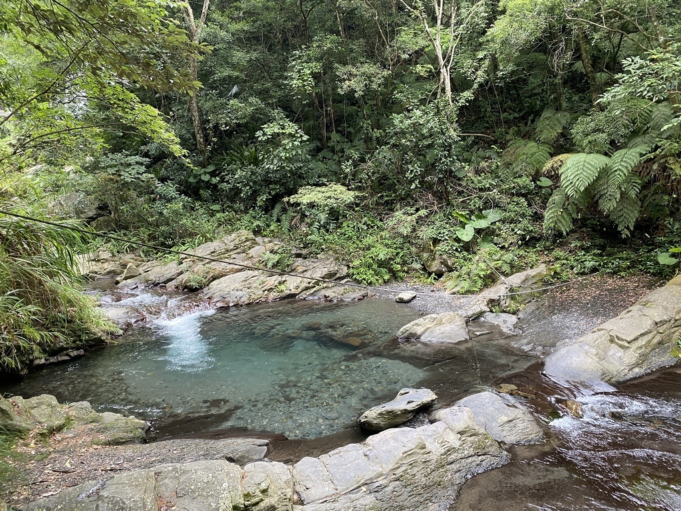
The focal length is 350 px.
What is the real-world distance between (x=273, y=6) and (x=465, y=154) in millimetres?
9449

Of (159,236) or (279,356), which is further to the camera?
(159,236)

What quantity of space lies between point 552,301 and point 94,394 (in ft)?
22.6

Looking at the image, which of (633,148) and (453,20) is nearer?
(633,148)

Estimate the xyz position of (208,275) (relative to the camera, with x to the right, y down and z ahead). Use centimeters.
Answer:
(-345, 51, 916)

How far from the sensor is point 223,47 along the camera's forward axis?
39.9 feet

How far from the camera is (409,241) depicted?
9312mm

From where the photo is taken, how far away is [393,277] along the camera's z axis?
8.99 meters

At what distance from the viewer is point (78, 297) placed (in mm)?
4996

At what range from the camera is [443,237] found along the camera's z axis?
8445mm

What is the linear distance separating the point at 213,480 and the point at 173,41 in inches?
123

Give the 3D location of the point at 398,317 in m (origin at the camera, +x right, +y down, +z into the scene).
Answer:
(1.11, 1.19, 6.73)

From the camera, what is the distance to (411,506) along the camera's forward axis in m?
2.36

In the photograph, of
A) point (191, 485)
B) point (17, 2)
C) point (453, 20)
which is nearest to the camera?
point (191, 485)

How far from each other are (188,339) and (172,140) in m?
3.55

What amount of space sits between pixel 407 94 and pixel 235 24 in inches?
268

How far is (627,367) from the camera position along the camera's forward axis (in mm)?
3758

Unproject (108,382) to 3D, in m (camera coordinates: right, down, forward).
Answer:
(-3.14, 1.72, 4.73)

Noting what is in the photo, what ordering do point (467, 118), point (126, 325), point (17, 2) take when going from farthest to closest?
point (467, 118)
point (126, 325)
point (17, 2)

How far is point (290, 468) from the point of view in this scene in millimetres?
2629

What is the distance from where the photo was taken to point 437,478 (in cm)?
258

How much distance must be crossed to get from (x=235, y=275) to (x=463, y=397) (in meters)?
6.84

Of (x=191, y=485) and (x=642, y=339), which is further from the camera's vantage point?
(x=642, y=339)
